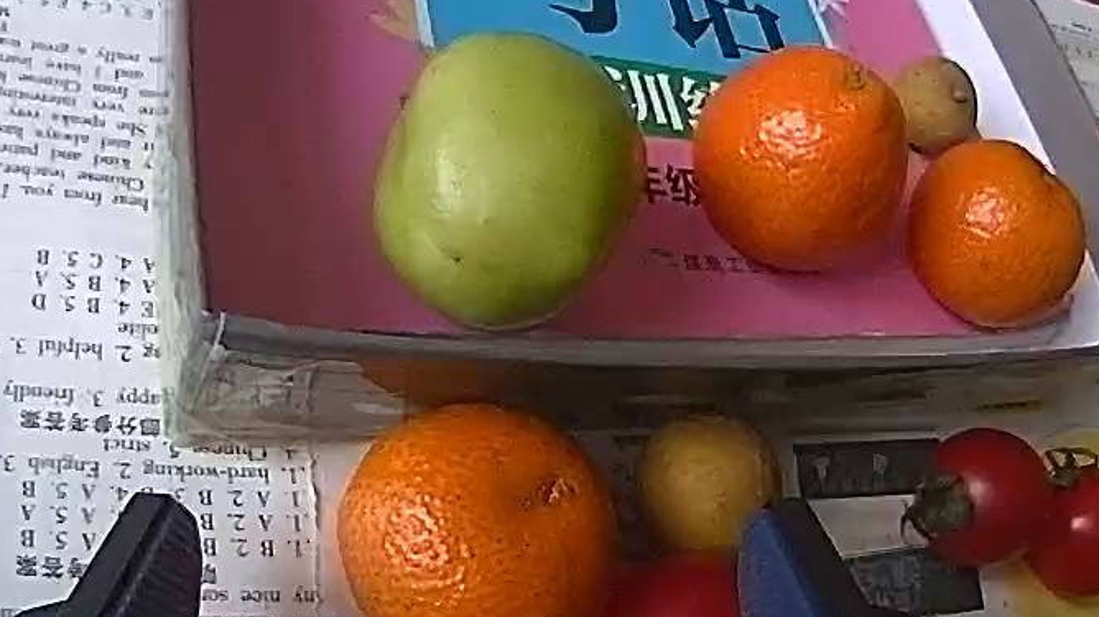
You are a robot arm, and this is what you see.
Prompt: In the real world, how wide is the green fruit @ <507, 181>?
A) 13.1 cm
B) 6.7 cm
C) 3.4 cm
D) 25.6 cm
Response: C

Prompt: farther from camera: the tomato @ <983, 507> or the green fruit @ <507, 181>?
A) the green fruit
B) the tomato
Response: B

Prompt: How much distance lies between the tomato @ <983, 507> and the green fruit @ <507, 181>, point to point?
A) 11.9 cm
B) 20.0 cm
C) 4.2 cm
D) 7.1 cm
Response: A

